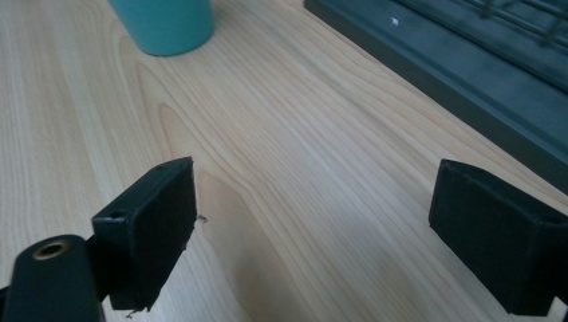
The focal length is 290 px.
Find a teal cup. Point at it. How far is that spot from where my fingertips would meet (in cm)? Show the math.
Where the fingertips would meet: pixel (306, 177), depth ≈ 11.2 cm
Teal cup: pixel (168, 24), depth ≈ 18.5 cm
Ahead = object depth - fingertip depth = 18.5 - 11.2 = 7.3 cm
Right of the fingertips ≈ -8.2 cm
Down from the fingertips ≈ -9.3 cm
Distance = √(ahead² + right² + down²) = √(7.3² + (-8.2)² + (-9.3)²) = 14.4 cm
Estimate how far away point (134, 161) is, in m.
0.152
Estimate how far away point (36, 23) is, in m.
0.239
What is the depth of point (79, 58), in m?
0.208
